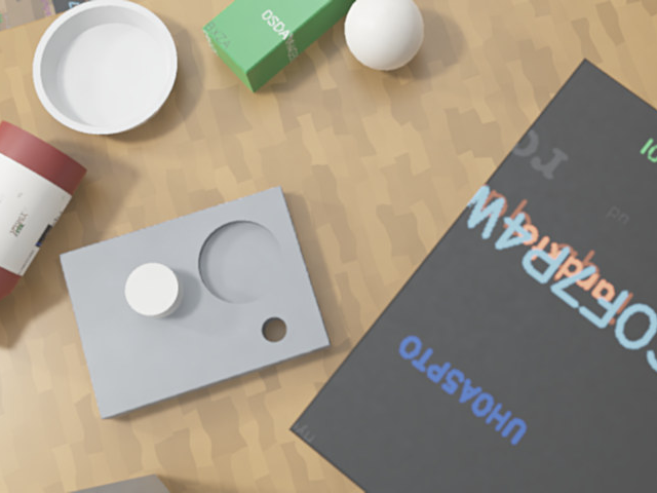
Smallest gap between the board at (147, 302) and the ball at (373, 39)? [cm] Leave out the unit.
7.5
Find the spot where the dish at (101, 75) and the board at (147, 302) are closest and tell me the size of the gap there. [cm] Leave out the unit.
5.1
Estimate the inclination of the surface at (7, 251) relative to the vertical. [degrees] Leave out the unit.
35
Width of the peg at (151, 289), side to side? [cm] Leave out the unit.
2.4
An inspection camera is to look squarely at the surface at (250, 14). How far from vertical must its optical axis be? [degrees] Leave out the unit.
0
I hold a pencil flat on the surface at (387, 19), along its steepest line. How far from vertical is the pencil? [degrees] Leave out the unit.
79
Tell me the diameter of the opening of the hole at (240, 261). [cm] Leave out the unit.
4.1
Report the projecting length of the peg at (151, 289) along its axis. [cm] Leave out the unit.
1.2
